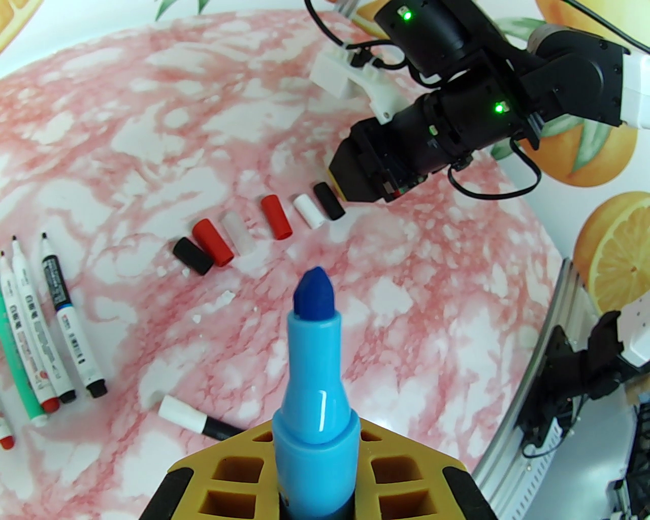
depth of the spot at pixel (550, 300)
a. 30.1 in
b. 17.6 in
b.
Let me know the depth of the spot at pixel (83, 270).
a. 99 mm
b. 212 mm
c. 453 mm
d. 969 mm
b.
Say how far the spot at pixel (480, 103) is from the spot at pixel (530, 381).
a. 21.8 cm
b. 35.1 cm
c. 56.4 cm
b.
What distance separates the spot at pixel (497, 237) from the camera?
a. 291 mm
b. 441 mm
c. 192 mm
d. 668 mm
b.
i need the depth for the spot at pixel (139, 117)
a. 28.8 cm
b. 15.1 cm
a.
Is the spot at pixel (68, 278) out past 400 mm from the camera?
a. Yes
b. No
b.
